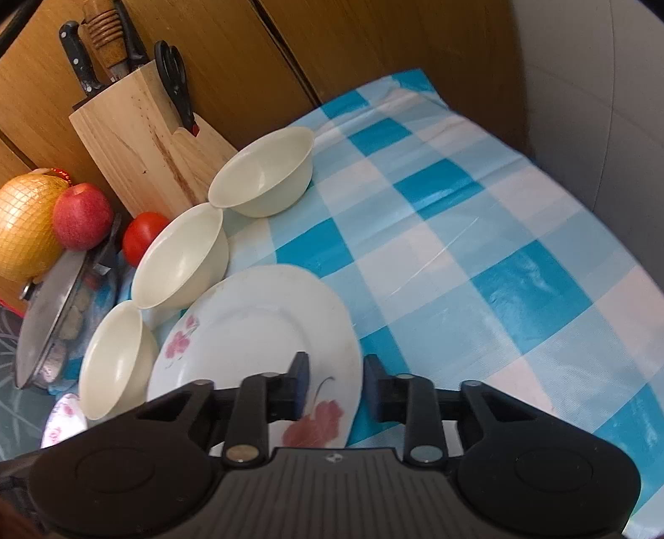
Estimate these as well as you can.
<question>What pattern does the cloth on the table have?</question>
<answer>Blue and white checks</answer>
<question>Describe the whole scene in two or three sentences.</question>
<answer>A table covered with a blue and white checked cloth holds a white plate with pink flowers, three white bowls, some fruit, a red tomato and a wooden block with knives and scissors. A pan with a lid is at the left, and wooden panels and a pale wall are behind the table. A black gripper reaches in from the bottom of the view.</answer>
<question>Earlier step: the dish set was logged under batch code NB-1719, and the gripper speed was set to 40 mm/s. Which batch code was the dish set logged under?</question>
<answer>NB-1719</answer>
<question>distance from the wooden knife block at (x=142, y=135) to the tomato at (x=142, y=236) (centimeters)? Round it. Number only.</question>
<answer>11</answer>
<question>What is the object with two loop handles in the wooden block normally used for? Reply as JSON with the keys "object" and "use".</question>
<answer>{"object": "scissors", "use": "cutting things such as food packaging, paper or herbs"}</answer>
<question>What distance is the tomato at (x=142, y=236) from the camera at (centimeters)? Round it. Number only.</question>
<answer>30</answer>
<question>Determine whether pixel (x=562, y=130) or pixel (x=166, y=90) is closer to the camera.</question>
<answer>pixel (x=166, y=90)</answer>
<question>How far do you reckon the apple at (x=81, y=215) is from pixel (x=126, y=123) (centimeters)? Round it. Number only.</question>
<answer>11</answer>
